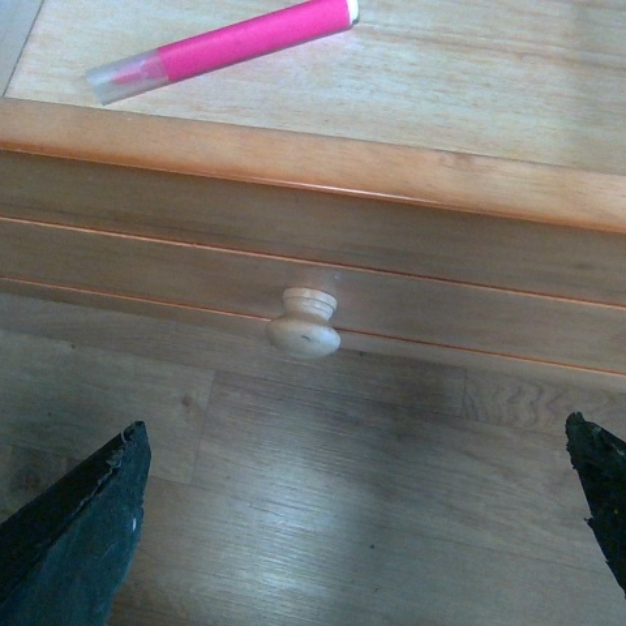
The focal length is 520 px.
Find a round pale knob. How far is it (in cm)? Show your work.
Location: (301, 333)
Endpoints: (303, 288), (303, 357)
Span in the image = 357 − 288 = 69 px
Real span ≈ 2.2 cm
Depth = focal length × real span / span in the image = 520 × 2.2 / 69 = 16.6 cm
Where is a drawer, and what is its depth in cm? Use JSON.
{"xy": [562, 331], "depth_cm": 16.5}
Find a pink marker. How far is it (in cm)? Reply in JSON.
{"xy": [281, 29], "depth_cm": 24.3}
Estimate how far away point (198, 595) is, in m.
0.452
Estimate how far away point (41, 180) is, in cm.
12.4
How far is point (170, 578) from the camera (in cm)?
45.6
